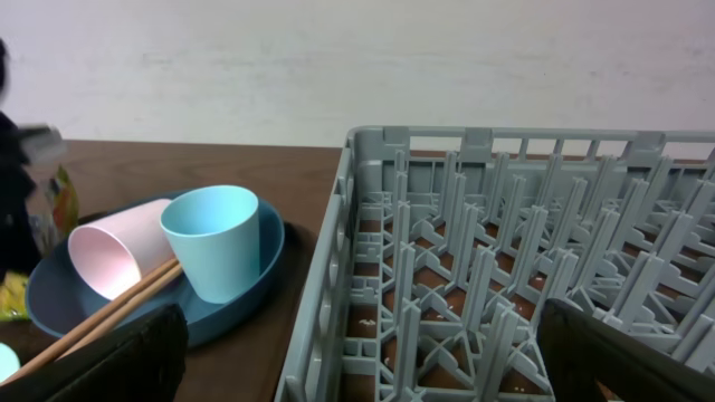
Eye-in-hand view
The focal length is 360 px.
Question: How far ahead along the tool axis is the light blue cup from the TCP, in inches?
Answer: 8.2

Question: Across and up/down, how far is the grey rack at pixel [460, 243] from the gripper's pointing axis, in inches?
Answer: 3.4 right, then 3.4 down

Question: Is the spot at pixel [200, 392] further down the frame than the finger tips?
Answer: Yep.

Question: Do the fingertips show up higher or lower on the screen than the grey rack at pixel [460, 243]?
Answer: Lower.

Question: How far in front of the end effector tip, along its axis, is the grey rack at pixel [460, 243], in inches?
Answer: 7.4

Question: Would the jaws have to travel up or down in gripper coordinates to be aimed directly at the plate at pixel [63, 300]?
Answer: down

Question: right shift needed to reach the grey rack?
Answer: Yep.

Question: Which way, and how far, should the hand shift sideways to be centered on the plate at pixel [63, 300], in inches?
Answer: 9.4 left

